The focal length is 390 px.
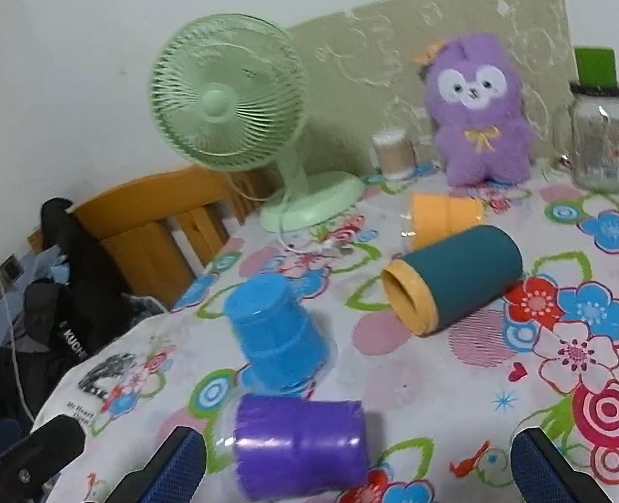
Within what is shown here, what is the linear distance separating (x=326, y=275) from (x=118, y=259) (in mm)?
785

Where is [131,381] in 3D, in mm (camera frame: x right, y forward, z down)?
(-210, 395, 139)

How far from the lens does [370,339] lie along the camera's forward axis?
31.8 centimetres

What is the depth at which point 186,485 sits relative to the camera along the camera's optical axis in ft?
0.29

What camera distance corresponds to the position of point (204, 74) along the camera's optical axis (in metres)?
0.42

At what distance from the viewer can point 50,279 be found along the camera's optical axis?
94.9cm

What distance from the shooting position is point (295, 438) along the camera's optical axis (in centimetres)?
19.1

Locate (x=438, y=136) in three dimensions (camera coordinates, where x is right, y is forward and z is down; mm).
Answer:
(175, 511, -168)

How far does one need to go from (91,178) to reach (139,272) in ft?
0.96

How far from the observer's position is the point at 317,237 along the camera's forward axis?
0.52 meters

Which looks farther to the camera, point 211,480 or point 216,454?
point 216,454

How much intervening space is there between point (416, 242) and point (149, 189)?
0.66 metres

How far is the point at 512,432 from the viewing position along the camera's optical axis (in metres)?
0.20

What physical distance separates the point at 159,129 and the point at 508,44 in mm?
508

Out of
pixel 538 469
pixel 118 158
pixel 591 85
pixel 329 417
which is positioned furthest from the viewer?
pixel 118 158

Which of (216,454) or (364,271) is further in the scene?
(364,271)

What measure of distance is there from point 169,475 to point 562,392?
0.793 ft

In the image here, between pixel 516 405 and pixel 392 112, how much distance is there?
50.2cm

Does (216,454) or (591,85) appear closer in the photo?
(216,454)

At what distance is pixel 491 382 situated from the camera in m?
0.24

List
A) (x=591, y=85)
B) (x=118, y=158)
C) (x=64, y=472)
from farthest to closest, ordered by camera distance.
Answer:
1. (x=118, y=158)
2. (x=591, y=85)
3. (x=64, y=472)

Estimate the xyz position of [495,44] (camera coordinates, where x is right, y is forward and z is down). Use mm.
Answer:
(246, 450, -309)

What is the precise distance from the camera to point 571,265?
0.992ft
